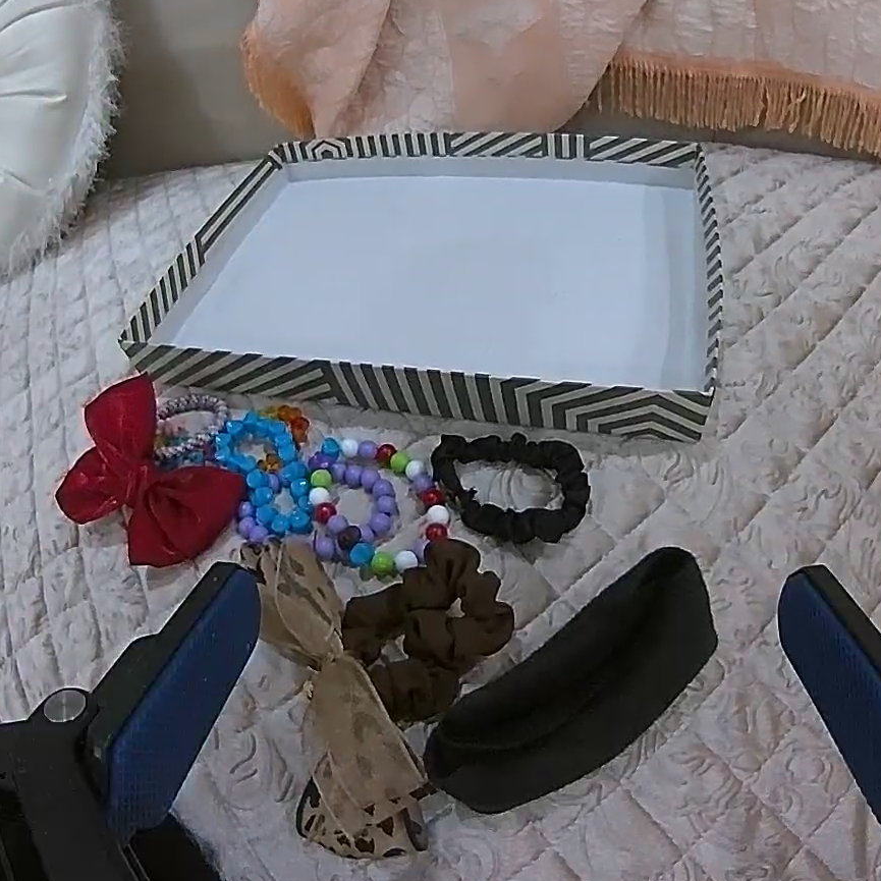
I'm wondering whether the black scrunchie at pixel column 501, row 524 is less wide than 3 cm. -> nope
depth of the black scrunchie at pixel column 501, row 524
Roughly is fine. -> 25 cm
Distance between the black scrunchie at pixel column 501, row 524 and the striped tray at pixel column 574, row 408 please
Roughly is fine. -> 6 cm
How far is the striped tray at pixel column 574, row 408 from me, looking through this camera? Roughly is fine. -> 28 cm
